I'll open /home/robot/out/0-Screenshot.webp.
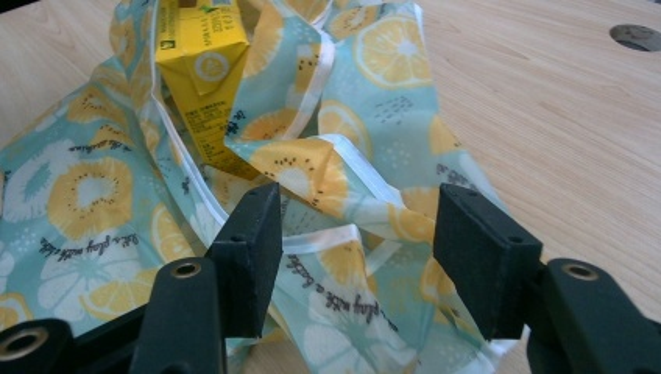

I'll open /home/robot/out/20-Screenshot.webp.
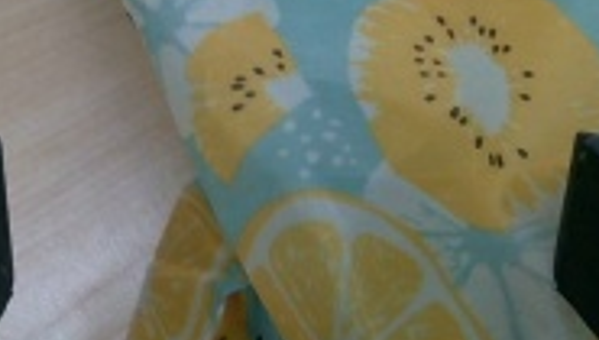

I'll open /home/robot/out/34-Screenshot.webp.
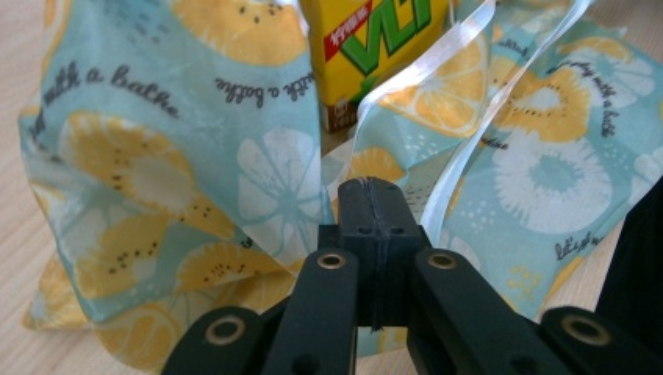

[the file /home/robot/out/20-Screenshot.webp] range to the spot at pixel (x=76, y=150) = 17 cm
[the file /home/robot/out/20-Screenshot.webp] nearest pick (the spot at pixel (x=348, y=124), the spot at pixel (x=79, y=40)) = the spot at pixel (x=348, y=124)
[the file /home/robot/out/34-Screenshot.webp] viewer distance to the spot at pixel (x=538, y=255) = 15 cm
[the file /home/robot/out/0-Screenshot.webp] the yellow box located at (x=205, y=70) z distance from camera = 16 cm
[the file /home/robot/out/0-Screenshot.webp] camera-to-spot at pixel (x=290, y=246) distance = 12 cm
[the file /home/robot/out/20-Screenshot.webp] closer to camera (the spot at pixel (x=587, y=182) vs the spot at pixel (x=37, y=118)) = the spot at pixel (x=587, y=182)
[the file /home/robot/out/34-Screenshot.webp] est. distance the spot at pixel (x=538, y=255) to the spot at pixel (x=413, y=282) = 10 cm
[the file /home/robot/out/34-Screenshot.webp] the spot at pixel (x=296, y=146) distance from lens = 9 cm
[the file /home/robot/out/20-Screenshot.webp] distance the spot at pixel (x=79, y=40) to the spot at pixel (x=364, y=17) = 9 cm
